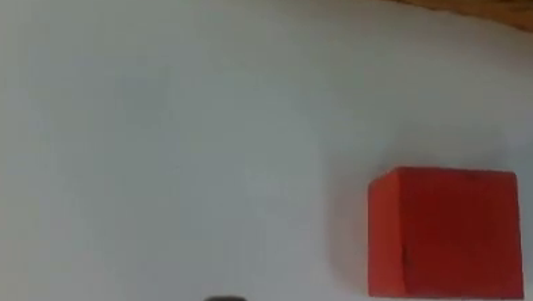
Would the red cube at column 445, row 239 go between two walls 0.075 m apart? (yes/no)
yes
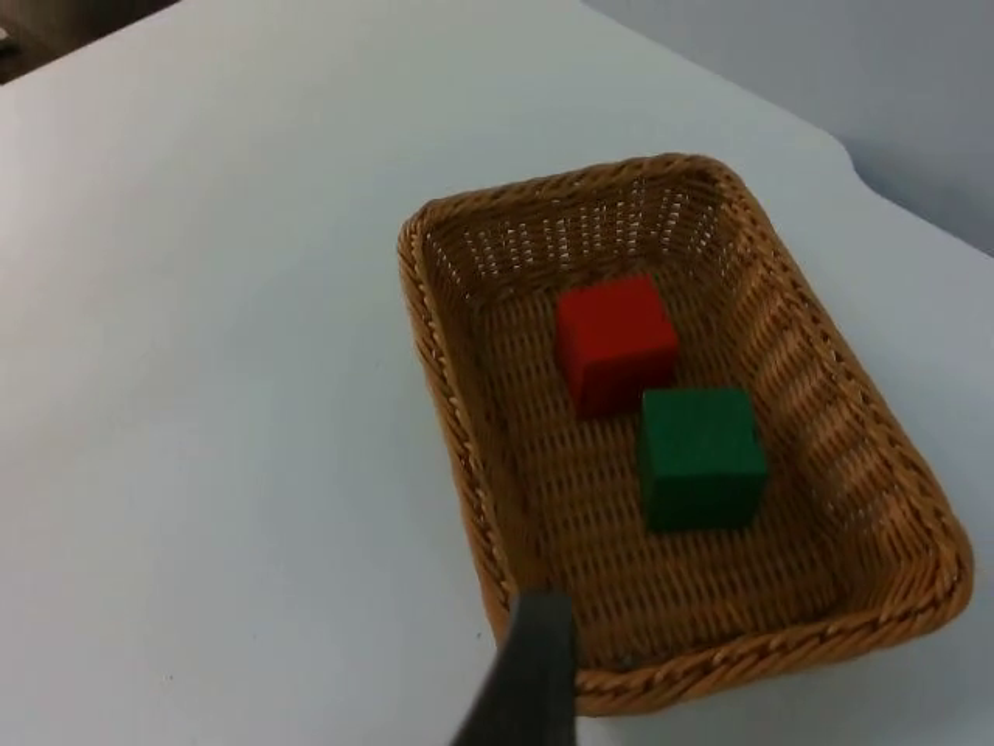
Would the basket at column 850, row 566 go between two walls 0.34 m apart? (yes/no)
yes
